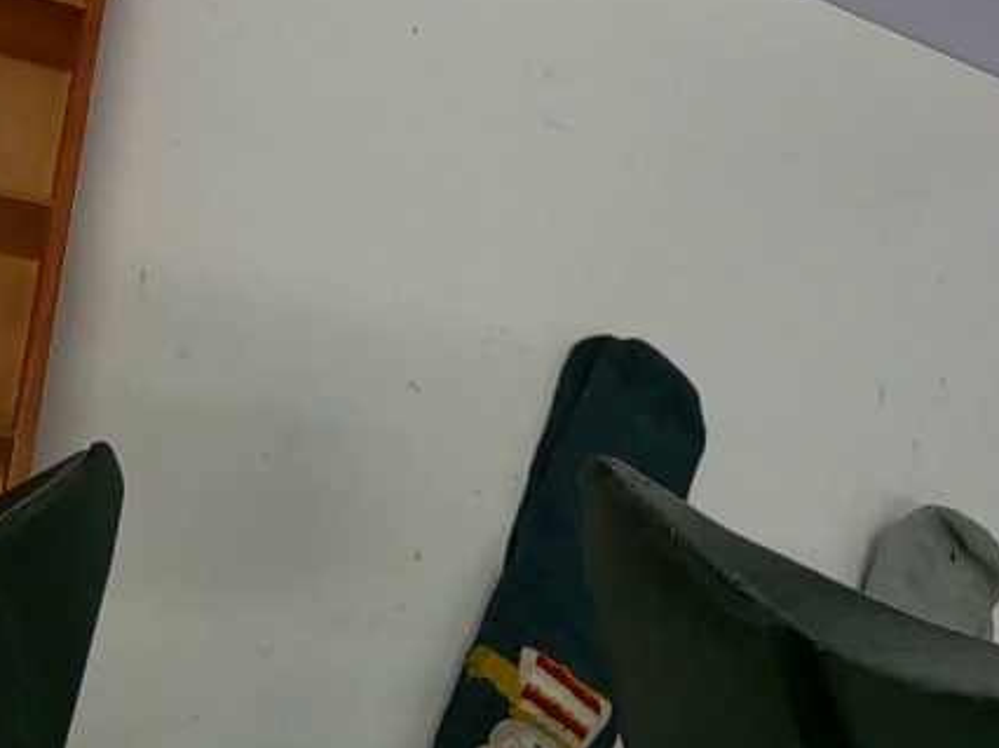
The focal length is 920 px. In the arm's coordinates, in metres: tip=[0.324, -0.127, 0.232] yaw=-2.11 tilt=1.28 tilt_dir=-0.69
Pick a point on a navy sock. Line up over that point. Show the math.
Navy sock: at (524, 735)
Spot straight below the gripper: (104, 606)
Error right in the picture: about 0.173 m
Error up in the picture: about -0.043 m
Picture right, in the arm's axes = (cos(yaw), sin(yaw)) = (cos(-2.11), sin(-2.11)) = (-0.513, -0.858)
Picture up, in the arm's axes = (-sin(yaw), cos(yaw)) = (0.858, -0.513)
Move = error right * picture right + error up * picture up = 0.173 * (-0.513, -0.858) + (-0.043) * (0.858, -0.513) = (-0.126, -0.126) m
Goal = tip + move = (0.324, -0.127) + (-0.126, -0.126) = (0.198, -0.253) m
Distance to move = sqrt((-0.126)^2 + (-0.126)^2) = 0.178 m
Already lined up (within 0.02 m)? 0.178 >= 0.02, so no
